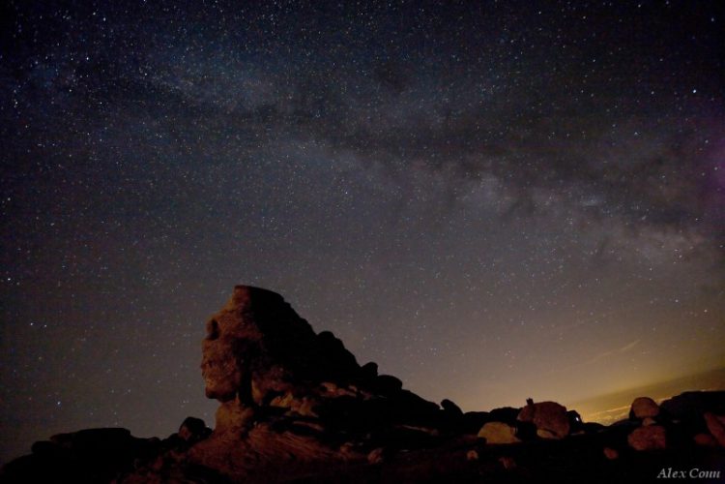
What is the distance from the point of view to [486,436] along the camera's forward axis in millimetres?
17281

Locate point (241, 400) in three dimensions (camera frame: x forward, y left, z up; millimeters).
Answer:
(22234, 7387, -9623)

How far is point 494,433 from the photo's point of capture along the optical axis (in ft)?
56.0

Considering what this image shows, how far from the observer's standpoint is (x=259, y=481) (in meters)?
15.1

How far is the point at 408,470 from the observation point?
1389 cm

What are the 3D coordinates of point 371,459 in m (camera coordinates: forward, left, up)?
(15.52, -0.39, -9.23)

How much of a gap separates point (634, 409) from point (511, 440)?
28.8 feet

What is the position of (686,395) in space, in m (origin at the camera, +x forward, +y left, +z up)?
(20.55, -18.25, -8.62)

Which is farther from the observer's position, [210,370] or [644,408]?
[210,370]

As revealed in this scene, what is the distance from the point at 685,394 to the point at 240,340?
2694 centimetres

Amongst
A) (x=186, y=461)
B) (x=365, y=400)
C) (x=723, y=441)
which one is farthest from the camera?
(x=365, y=400)

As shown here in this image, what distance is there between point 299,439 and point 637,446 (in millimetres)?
13913

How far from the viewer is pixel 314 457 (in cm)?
1631

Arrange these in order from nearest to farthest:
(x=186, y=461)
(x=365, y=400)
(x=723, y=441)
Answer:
(x=723, y=441) → (x=186, y=461) → (x=365, y=400)

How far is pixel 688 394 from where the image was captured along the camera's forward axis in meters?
20.5

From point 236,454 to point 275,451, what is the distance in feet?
6.06

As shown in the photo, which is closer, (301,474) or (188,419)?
(301,474)

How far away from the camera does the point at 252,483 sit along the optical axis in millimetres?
15055

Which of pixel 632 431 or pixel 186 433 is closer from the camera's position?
pixel 632 431

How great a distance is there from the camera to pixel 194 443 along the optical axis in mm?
19234

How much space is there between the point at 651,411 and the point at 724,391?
438 centimetres

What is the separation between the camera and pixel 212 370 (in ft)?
77.4

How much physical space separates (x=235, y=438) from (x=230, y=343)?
23.5 feet
